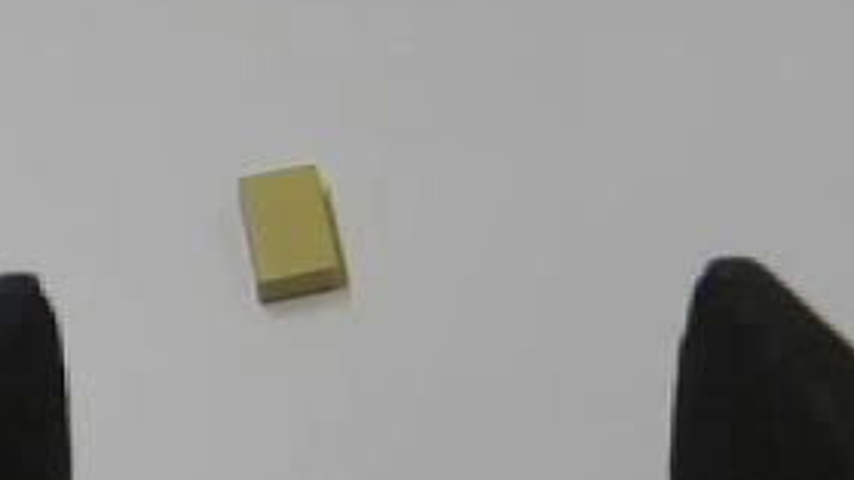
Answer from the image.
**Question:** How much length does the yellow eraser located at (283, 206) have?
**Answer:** Roughly 3.3 centimetres at its longest.

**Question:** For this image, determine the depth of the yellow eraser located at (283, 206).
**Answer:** 38.0 centimetres.

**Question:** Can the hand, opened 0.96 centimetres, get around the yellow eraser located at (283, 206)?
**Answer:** no

